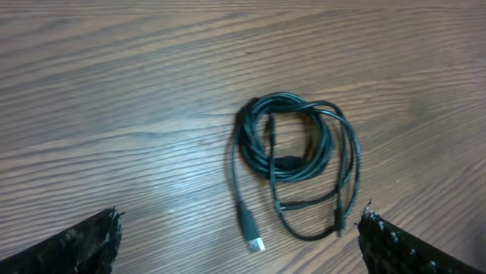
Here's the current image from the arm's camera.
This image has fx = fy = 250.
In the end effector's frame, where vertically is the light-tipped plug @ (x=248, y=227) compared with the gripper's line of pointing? Nudge it 10.8cm down.
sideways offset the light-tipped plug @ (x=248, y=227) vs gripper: Should be 0.5cm right.
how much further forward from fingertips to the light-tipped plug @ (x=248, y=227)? Around 10.2cm to go.
